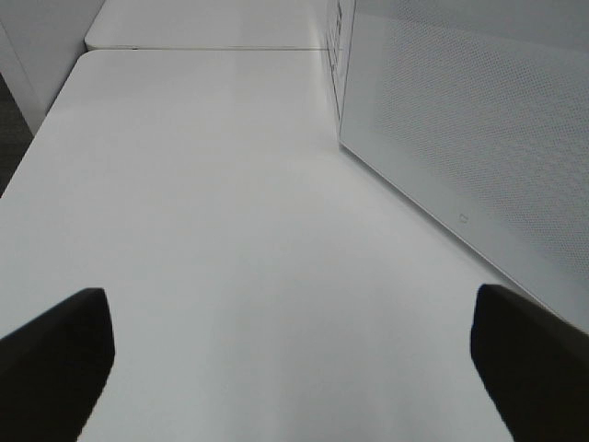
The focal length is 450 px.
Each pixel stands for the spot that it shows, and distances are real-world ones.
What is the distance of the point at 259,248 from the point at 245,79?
0.287 meters

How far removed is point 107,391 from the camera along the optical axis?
1.134 feet

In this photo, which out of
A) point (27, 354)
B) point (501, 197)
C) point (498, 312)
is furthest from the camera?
point (501, 197)

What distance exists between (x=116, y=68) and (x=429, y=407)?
0.577 meters

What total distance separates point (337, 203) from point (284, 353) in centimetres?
17.0

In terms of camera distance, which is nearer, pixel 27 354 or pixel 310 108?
pixel 27 354

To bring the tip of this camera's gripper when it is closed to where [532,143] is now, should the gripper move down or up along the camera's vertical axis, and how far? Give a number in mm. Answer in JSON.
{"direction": "up", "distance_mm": 72}

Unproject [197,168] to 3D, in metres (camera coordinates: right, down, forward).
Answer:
(-0.107, -0.037, 0.511)

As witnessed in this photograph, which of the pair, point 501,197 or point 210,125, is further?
point 210,125

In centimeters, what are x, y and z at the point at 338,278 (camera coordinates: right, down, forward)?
(4.1, 7.0, 41.2)

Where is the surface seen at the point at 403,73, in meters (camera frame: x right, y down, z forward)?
(0.097, -0.111, 0.398)

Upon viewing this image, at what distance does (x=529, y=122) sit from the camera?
0.318 metres

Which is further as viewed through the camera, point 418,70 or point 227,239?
point 227,239

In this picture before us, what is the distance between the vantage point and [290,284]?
0.408 m

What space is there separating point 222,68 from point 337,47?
0.183 m

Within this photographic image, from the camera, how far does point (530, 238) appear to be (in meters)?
0.359

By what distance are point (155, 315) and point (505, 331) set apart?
0.335 m

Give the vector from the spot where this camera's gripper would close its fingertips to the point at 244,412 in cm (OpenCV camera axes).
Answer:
(-3.5, 12.3, 21.3)

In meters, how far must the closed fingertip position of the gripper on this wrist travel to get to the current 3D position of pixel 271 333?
0.268

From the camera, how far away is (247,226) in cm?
45.4

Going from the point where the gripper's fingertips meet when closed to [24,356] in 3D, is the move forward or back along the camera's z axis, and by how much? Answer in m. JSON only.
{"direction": "back", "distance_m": 0.037}

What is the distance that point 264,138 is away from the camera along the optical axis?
543 mm

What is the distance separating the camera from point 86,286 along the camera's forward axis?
16.03 inches

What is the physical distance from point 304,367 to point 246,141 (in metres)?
0.280

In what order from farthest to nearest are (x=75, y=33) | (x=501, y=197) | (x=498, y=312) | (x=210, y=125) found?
(x=75, y=33) > (x=210, y=125) > (x=501, y=197) > (x=498, y=312)

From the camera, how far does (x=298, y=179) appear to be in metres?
0.497

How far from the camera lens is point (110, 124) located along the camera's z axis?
56.4 cm
